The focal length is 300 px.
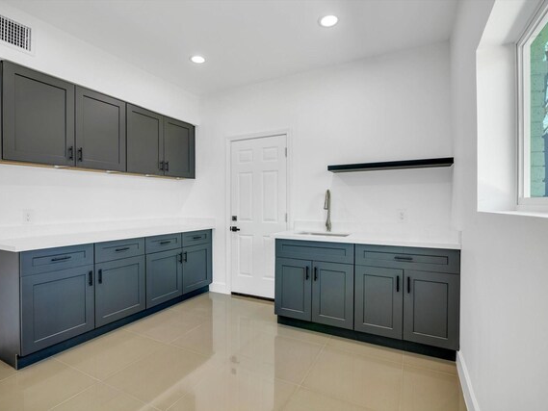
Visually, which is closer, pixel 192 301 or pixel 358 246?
pixel 358 246

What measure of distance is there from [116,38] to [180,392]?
10.3 ft

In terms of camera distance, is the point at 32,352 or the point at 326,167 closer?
the point at 32,352

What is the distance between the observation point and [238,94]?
4101 millimetres

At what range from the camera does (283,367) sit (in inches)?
92.1

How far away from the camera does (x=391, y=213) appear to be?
3.22 meters

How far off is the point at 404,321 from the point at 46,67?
12.6 feet

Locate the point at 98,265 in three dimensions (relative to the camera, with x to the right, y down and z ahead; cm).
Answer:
(-164, 56, 274)

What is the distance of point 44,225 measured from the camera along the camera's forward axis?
285 cm

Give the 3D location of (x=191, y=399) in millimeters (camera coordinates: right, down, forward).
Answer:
(-538, 1259, 1920)

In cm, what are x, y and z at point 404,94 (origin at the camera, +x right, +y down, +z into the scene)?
(136, -116, 319)

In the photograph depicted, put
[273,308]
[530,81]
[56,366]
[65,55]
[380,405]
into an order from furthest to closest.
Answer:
[273,308] > [65,55] > [56,366] > [380,405] > [530,81]

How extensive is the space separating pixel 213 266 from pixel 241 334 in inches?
61.3

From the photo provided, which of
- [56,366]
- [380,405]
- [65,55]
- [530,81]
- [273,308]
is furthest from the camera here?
[273,308]

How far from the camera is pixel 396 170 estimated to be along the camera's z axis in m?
3.19

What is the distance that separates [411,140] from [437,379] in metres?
2.17

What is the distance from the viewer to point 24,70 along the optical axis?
244 cm

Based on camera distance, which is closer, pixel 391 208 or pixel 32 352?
pixel 32 352

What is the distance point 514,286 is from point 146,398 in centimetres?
212

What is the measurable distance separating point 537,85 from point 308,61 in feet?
7.88

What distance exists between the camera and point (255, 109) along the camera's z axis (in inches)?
157

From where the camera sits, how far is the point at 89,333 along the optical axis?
8.85ft

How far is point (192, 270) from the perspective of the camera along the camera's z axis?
390cm
